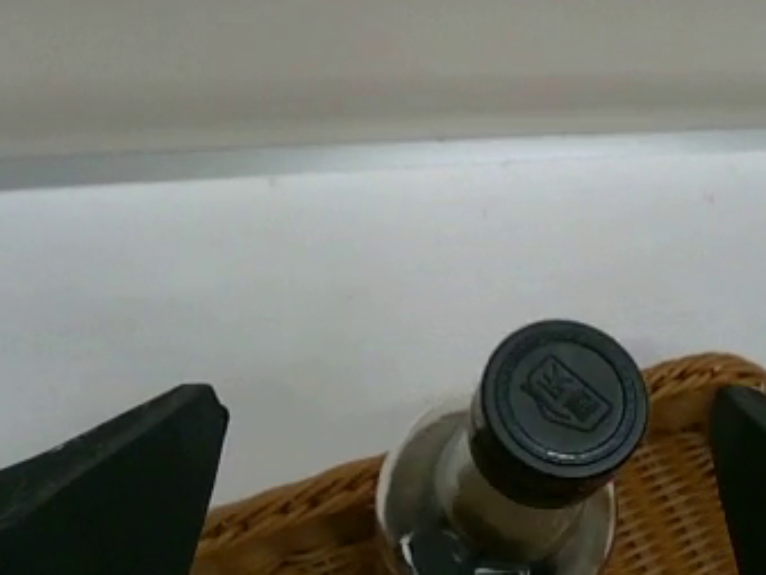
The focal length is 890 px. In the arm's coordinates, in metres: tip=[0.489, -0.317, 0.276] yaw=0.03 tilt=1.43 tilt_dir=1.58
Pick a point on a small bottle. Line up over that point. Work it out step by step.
Small bottle: at (523, 528)
Spot straight below the gripper: (414, 558)
Error right in the image: about 0.022 m
Error up in the image: about -0.004 m
Image right, in the arm's axes = (cos(yaw), sin(yaw)) = (cos(0.03), sin(0.03)) = (1.000, 0.030)
Image up, in the arm's axes = (-sin(yaw), cos(yaw)) = (-0.030, 1.000)
Move = error right * image right + error up * image up = 0.022 * (1.000, 0.030) + (-0.004) * (-0.030, 1.000) = (0.022, -0.003) m
Target = tip + move = (0.489, -0.317) + (0.022, -0.003) = (0.511, -0.320) m
Distance to move = sqrt(0.022^2 + (-0.003)^2) = 0.022 m
Lined up already (within 0.02 m)? 0.022 >= 0.02, so no
